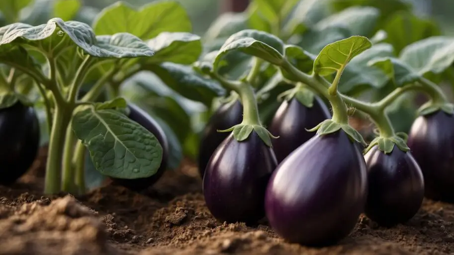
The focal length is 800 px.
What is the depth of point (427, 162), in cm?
101.4
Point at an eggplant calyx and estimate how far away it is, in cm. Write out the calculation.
Position in the image: (247, 130)
Endpoints: (218, 129), (278, 137)
Apparent span = √((278 - 218)² + (137 - 129)²) = 61 px
Real span ≈ 6.7 cm
Distance = focal length × real span / apparent span = 800 × 6.7 / 61 = 87.9 cm
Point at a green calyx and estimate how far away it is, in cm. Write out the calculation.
Position in the image: (336, 127)
Endpoints: (306, 129), (362, 136)
Apparent span = √((362 - 306)² + (136 - 129)²) = 56 px
Real span ≈ 5.8 cm
Distance = focal length × real span / apparent span = 800 × 5.8 / 56 = 82.9 cm
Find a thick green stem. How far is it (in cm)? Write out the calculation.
Position in the image: (55, 149)
Endpoints: (50, 193), (61, 104)
Apparent span = √((61 - 50)² + (193 - 104)²) = 90 px
Real span ≈ 11.0 cm
Distance = focal length × real span / apparent span = 800 × 11.0 / 90 = 97.8 cm
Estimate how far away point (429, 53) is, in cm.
114.3
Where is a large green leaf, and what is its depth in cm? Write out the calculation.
Position in the image: (142, 19)
Endpoints: (93, 22), (188, 18)
Apparent span = √((188 - 93)² + (22 - 18)²) = 95 px
Real span ≈ 13.0 cm
Distance = focal length × real span / apparent span = 800 × 13.0 / 95 = 109.5 cm
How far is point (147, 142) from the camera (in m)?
0.929
